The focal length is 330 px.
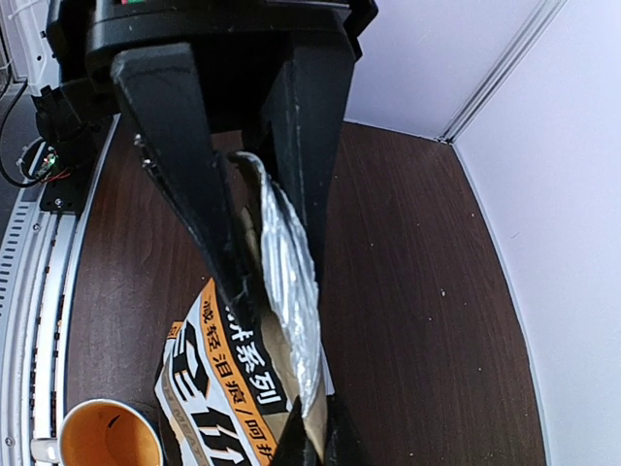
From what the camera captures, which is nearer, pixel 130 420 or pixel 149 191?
pixel 130 420

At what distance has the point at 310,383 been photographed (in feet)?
0.23

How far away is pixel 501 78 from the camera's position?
59.2 centimetres

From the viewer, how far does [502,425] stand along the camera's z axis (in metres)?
0.41

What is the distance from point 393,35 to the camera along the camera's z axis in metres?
0.53

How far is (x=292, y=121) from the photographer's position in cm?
8.1

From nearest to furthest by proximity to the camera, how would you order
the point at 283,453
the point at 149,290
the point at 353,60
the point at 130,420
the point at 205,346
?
the point at 283,453, the point at 353,60, the point at 205,346, the point at 130,420, the point at 149,290

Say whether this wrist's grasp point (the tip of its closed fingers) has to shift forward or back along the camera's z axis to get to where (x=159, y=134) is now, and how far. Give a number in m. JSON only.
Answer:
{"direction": "back", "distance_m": 0.026}

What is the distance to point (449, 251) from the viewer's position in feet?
1.79

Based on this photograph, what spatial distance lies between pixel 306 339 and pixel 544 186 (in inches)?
24.66

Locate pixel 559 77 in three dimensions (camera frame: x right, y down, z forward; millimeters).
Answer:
(467, -293, 462)

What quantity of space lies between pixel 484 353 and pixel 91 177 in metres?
0.66

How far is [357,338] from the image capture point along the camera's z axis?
16.29 inches

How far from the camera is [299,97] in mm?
79

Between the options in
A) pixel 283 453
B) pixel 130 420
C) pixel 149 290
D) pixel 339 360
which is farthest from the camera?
pixel 339 360

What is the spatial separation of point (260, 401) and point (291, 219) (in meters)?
0.07

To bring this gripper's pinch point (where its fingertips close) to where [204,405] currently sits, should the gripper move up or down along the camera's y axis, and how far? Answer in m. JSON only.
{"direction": "down", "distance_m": 0.031}

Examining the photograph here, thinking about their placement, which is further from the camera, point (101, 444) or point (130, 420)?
point (130, 420)

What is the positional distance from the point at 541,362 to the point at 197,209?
0.65 metres

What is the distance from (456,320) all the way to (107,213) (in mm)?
540

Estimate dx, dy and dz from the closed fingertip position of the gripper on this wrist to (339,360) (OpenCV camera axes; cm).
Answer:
(2.8, 10.8, 29.9)

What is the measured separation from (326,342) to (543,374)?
0.43m

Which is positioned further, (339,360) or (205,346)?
(339,360)

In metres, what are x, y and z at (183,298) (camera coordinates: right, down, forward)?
(-0.158, 0.081, 0.369)

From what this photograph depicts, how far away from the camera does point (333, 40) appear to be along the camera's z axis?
0.264 ft

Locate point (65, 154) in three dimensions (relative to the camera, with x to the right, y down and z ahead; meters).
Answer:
(-0.342, -0.104, 0.354)

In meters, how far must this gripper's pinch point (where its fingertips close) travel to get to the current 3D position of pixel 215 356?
0.06
